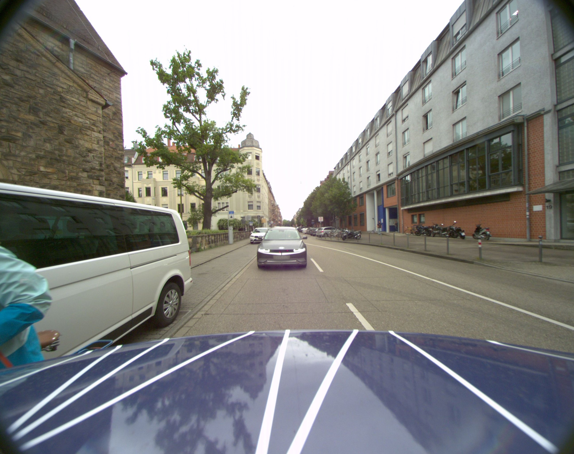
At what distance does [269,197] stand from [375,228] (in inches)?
1645

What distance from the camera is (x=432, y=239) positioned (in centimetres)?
1735

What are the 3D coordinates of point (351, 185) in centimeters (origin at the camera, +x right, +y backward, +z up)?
(1380, -4416, 950)

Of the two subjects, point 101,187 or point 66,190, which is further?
point 101,187

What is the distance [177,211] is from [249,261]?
3987cm

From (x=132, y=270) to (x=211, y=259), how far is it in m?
8.43

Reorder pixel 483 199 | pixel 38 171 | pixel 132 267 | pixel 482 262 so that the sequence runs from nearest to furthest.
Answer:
pixel 132 267, pixel 38 171, pixel 482 262, pixel 483 199

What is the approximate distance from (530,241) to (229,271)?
16.9 meters

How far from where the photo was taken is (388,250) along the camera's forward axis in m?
14.1

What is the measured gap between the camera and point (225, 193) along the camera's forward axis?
1036 inches

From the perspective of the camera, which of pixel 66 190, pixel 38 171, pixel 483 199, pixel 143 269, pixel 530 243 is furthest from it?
pixel 483 199

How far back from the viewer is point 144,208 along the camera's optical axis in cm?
4220

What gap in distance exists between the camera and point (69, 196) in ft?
24.3

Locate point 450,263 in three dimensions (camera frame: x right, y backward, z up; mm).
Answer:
(7172, -8908, -1524)

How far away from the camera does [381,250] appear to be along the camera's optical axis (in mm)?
14143

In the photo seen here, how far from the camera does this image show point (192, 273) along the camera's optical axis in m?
7.84

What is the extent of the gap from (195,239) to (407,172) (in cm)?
2230

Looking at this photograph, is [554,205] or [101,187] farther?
[554,205]

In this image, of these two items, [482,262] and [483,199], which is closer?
[482,262]

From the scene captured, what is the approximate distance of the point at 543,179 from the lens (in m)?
11.1

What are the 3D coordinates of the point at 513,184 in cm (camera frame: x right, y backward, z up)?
(1354, -1212, 267)

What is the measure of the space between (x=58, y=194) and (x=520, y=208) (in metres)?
22.8

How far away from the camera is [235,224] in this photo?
41.7 m
